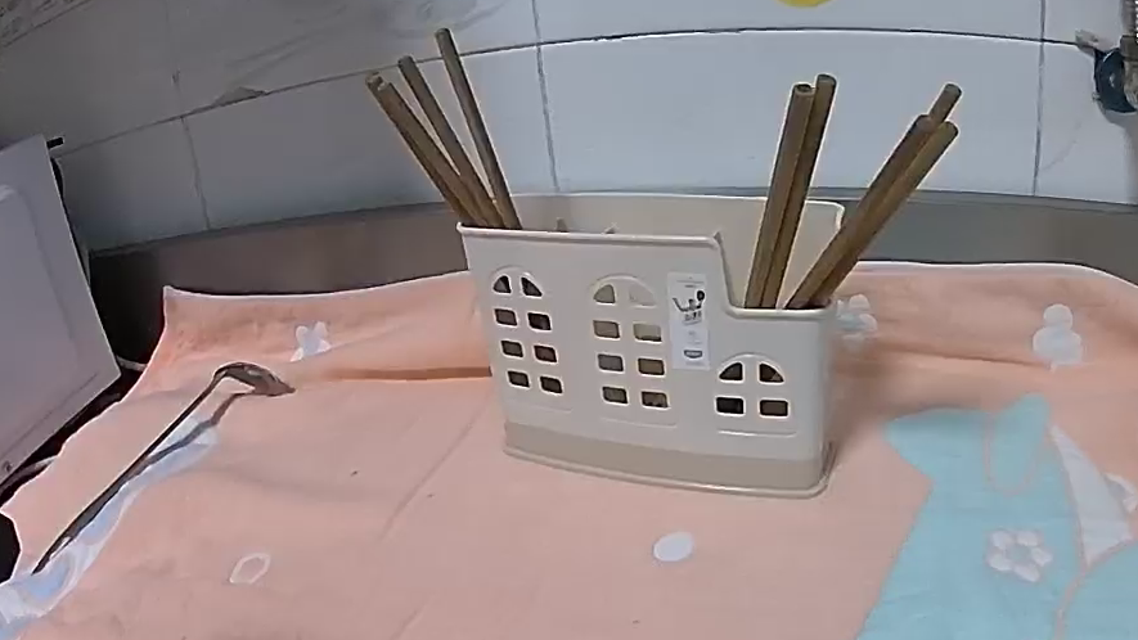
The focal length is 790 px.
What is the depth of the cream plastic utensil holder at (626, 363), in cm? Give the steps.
Physical size ≈ 15.6 cm
Edge pixels: (641, 480), (649, 196)
Apparent size = √((649 − 641)² + (480 − 196)²) = 284 px
Depth = focal length × physical size / apparent size = 790 × 15.6 / 284 = 43.4 cm
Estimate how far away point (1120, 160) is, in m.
0.451
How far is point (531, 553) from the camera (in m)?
0.392
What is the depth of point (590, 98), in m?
0.495
